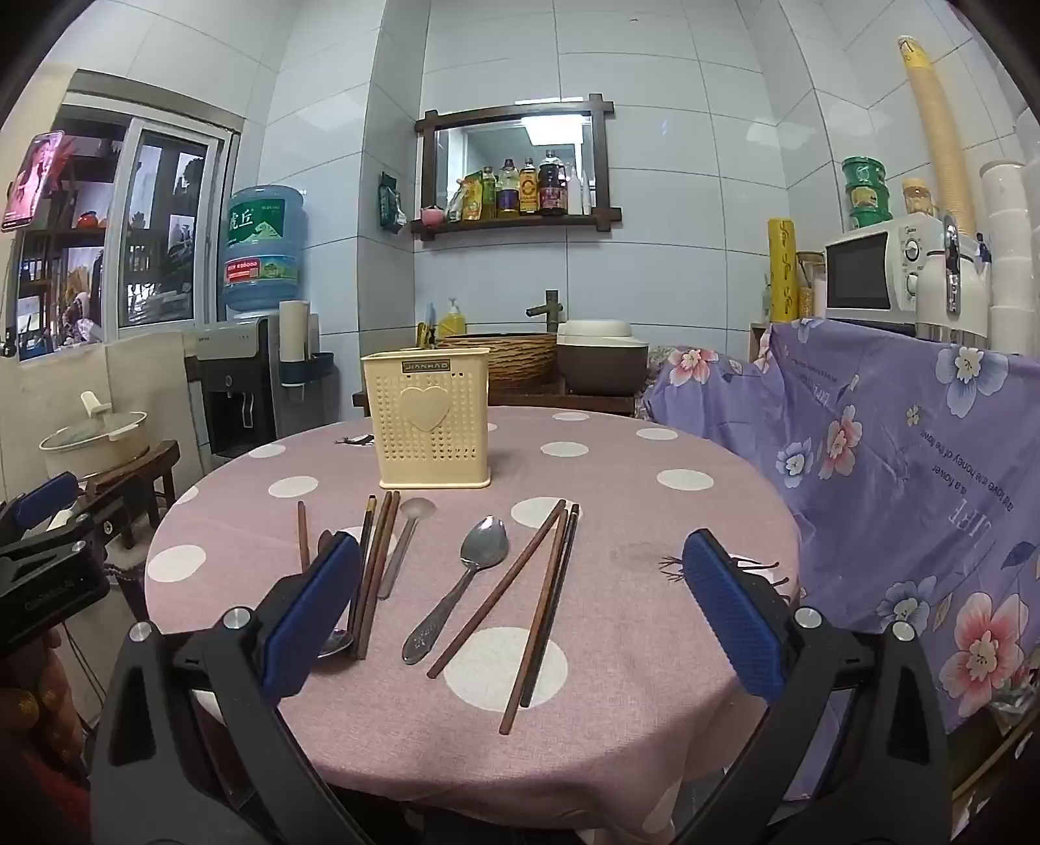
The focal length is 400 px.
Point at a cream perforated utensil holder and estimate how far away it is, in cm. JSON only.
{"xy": [428, 397], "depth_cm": 42.7}
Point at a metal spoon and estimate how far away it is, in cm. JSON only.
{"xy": [485, 546], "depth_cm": 31.0}
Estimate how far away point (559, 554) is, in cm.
31.1
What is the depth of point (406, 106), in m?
1.179
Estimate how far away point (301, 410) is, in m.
1.089
